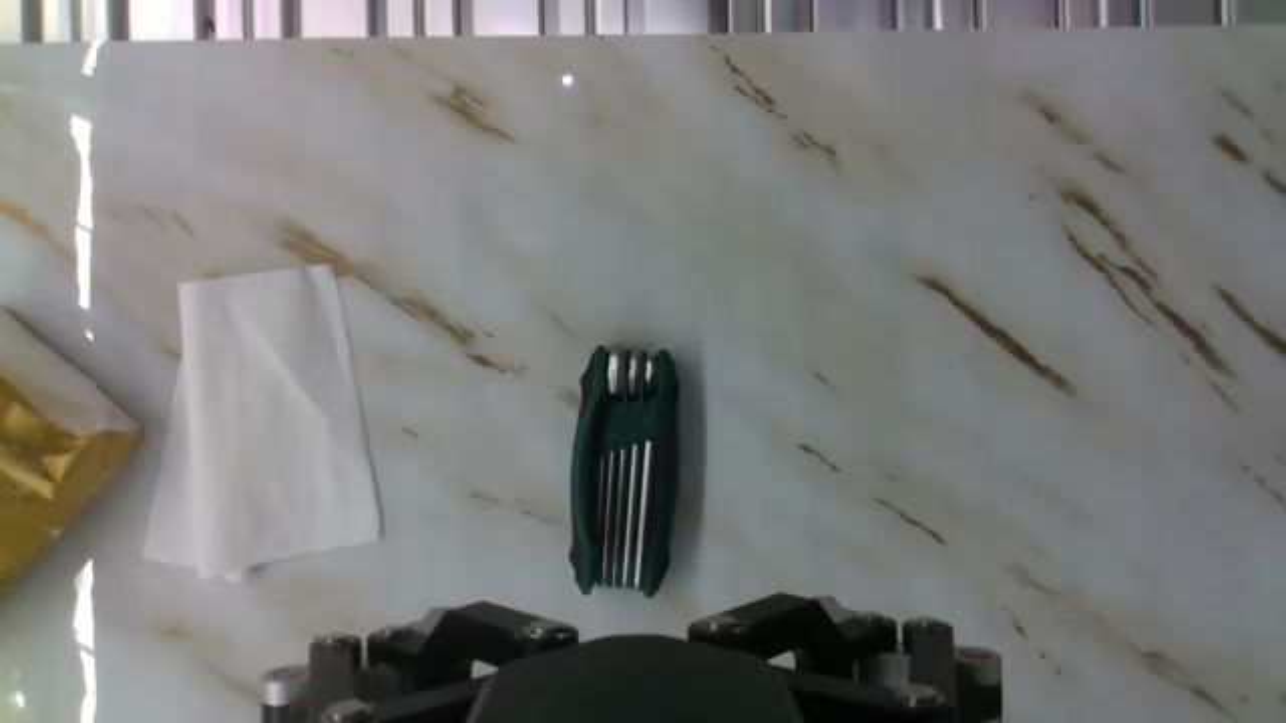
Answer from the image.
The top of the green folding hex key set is twenty-two millimetres above the tabletop.
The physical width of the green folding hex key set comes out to forty-six millimetres.
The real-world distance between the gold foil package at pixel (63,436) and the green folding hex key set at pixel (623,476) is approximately two hundred thirty-seven millimetres.
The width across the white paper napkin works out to eighty-nine millimetres.
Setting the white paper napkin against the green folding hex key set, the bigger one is the white paper napkin.
